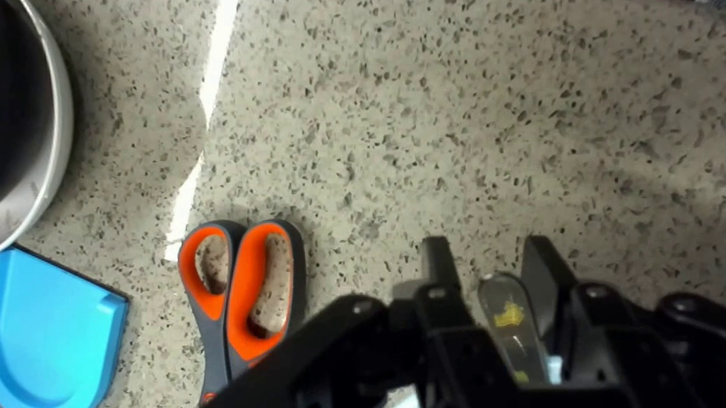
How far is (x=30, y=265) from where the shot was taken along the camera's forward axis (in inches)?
13.32

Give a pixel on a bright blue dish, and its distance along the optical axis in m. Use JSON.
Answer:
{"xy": [48, 344], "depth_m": 0.336}

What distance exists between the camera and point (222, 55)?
287 millimetres

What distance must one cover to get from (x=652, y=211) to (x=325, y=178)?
15.2 centimetres

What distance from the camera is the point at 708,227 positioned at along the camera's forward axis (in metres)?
0.204

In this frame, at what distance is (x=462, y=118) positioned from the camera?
240 millimetres

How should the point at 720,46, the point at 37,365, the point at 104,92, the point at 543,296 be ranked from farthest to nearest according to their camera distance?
the point at 37,365, the point at 104,92, the point at 720,46, the point at 543,296

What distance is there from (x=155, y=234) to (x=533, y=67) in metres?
0.225

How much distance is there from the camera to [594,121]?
0.219 metres

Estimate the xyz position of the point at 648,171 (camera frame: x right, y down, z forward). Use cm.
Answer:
(12.0, -1.4, 21.2)

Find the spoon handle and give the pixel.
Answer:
[515,315]

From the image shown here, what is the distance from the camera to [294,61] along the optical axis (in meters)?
0.271

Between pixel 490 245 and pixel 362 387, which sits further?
pixel 490 245

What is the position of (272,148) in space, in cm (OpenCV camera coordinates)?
(-4.7, -2.9, 27.8)

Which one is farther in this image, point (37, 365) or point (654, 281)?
point (37, 365)

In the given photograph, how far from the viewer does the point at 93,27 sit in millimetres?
318

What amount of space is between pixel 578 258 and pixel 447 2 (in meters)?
0.131

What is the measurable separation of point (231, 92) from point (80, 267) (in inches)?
5.91

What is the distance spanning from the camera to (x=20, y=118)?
0.939 ft
